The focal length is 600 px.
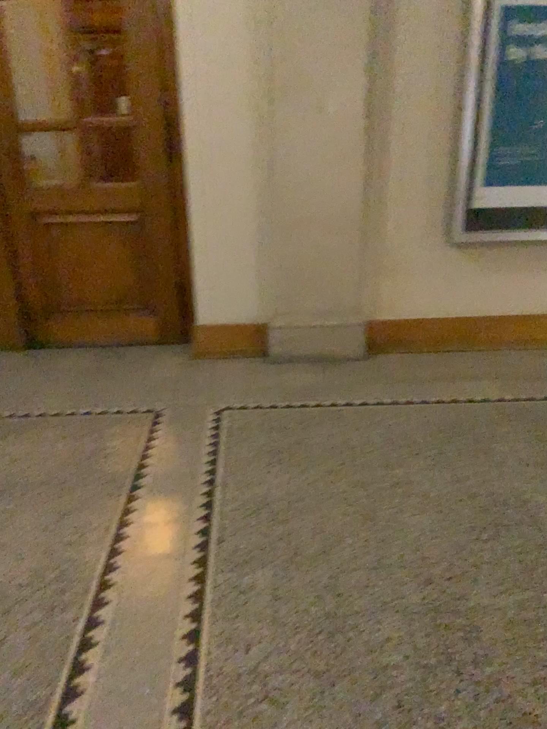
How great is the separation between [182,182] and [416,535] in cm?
240

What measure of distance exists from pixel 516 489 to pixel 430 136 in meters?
2.10

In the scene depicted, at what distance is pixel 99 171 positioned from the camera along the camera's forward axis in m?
3.69

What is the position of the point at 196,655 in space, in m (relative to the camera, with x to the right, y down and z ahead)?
(-0.22, 0.86, 1.73)

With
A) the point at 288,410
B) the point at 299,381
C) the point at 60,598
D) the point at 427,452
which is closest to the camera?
the point at 60,598

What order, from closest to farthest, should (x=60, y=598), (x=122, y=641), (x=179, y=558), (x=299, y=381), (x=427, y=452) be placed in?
1. (x=122, y=641)
2. (x=60, y=598)
3. (x=179, y=558)
4. (x=427, y=452)
5. (x=299, y=381)

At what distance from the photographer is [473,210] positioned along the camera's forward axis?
360 centimetres

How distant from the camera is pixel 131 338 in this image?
13.5ft

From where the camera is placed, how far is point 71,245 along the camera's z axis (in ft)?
12.7

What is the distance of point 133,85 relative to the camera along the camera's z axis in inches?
137

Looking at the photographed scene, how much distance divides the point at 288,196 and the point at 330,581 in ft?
7.38

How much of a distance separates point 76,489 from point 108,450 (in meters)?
0.33

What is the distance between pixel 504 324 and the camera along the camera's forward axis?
12.7 ft

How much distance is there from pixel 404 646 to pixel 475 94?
9.58ft

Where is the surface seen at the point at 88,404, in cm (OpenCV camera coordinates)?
(-100, 26, 329)

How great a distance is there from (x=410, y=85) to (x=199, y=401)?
83.4 inches

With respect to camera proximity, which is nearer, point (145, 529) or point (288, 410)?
point (145, 529)

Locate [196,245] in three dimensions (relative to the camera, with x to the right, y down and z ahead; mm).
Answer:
(-483, -712, 3836)

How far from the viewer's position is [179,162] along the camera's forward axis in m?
3.50

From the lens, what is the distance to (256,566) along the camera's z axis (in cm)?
206

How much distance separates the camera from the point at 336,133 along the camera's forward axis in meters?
3.40

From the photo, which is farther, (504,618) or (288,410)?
(288,410)

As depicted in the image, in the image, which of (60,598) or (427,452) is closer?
(60,598)
